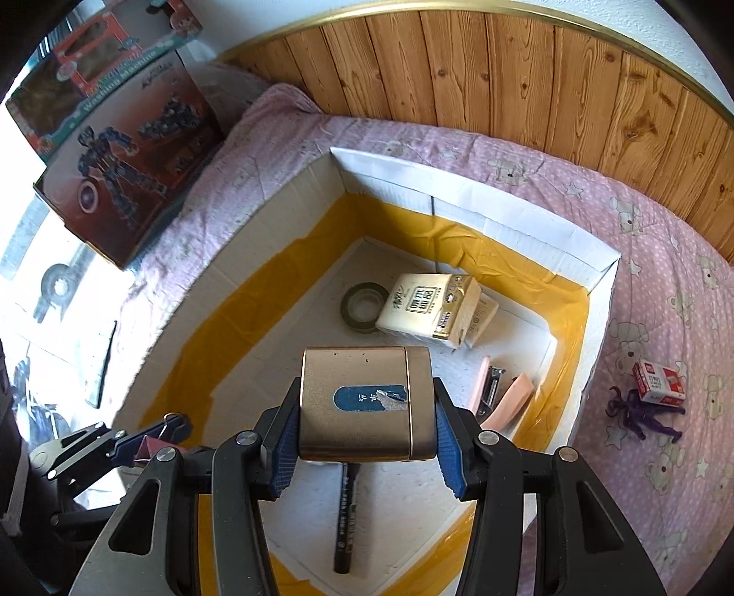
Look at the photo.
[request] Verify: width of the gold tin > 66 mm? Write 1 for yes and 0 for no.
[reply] 0
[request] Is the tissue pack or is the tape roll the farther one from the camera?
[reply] The tape roll.
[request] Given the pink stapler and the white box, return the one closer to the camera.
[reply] The white box.
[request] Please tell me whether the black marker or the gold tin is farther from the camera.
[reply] The black marker.
